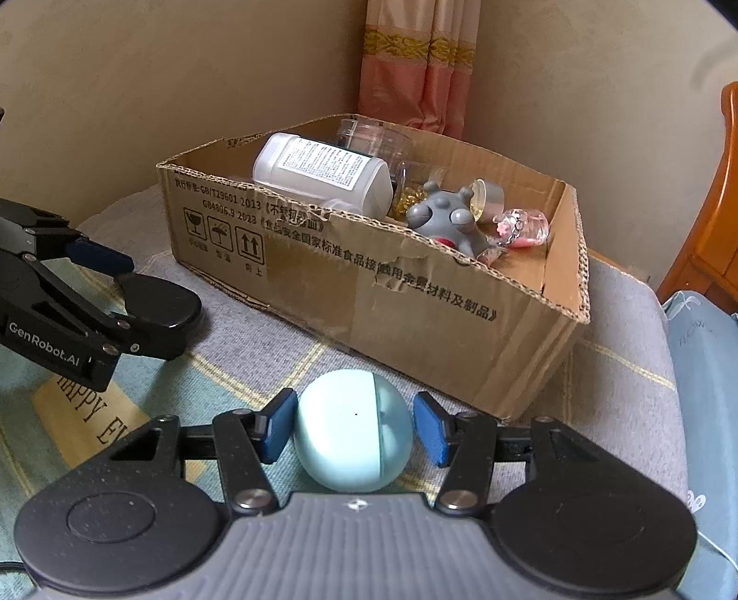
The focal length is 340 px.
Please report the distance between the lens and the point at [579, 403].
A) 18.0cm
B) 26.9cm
A) 18.0cm

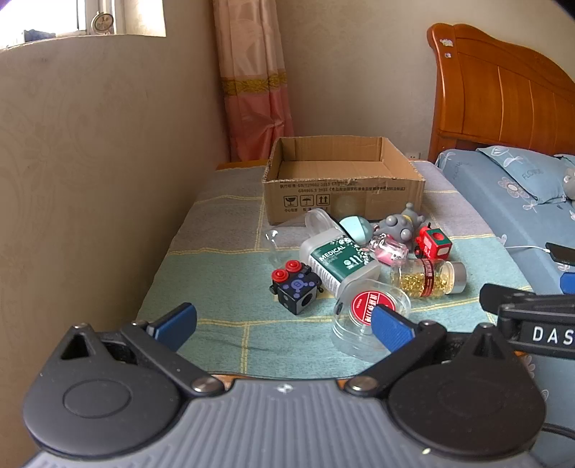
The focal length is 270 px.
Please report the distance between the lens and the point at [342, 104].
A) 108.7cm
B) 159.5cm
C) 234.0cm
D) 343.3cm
A) 108.7cm

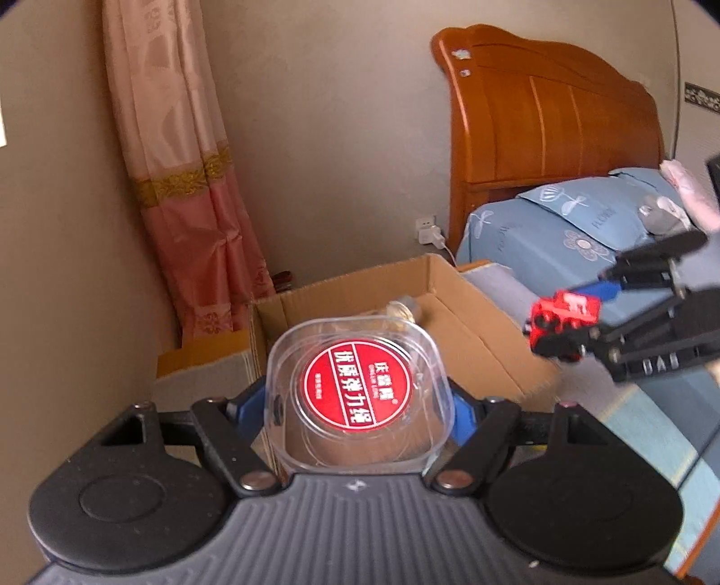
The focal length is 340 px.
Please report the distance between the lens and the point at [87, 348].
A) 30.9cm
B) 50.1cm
A) 30.9cm

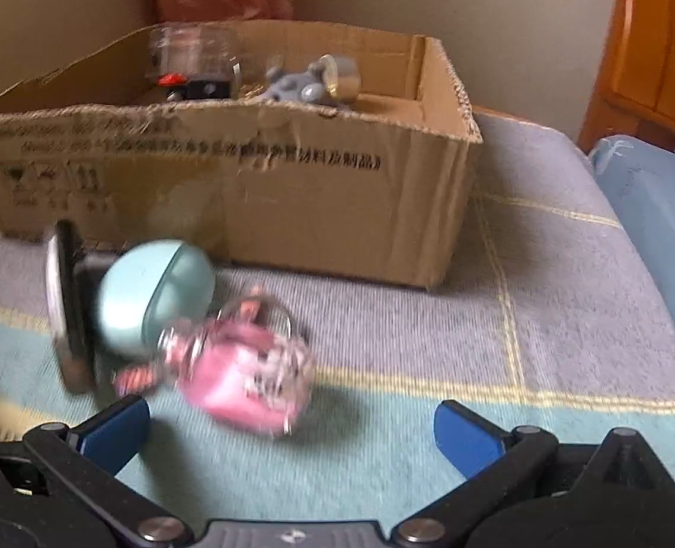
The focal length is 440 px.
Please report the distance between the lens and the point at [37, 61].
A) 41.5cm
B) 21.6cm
A) 41.5cm

